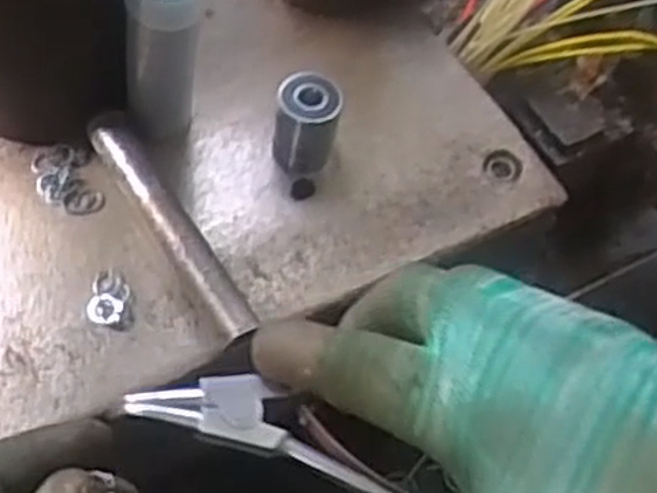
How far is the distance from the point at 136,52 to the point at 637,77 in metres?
0.359

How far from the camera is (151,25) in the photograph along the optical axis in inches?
16.13

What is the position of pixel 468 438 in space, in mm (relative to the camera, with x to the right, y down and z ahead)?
(39, 55, 278)

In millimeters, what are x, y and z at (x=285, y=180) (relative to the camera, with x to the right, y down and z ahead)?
(-22, -34, 476)

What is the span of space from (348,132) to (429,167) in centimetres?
4.5

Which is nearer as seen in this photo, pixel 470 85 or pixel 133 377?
pixel 133 377

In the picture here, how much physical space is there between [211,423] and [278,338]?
3.6 centimetres

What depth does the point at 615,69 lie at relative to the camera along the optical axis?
0.645 metres

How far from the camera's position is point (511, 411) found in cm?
27.5

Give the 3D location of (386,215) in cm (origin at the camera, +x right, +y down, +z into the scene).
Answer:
(2.8, -1.5, 47.3)

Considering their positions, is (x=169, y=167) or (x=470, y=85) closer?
(x=169, y=167)

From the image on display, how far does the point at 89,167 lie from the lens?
1.513 feet

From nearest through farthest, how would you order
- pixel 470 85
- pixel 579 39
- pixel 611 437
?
1. pixel 611 437
2. pixel 470 85
3. pixel 579 39

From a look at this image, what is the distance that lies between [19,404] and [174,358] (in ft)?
0.235

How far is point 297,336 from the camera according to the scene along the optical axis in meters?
0.308

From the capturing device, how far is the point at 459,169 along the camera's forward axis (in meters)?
0.494

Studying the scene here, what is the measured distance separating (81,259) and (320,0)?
21.2cm

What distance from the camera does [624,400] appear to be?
28.1 centimetres

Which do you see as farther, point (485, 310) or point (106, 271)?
point (106, 271)

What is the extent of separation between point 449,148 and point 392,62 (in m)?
0.061

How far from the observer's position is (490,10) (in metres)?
0.625

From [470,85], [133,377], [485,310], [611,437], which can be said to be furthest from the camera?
[470,85]

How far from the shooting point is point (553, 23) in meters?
0.640
